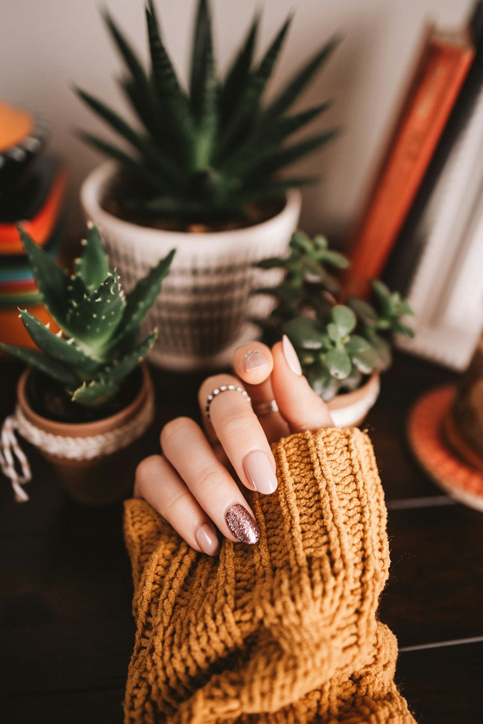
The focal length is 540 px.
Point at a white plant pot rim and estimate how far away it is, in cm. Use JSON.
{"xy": [176, 237], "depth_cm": 32.0}
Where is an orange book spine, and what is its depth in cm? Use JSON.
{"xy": [407, 159], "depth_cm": 36.5}
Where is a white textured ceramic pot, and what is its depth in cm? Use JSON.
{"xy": [195, 276], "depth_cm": 33.5}
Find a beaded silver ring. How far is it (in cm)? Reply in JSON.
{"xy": [225, 390], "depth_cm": 27.4}
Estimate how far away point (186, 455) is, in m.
0.263
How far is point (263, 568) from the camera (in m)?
0.232
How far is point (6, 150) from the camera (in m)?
0.334
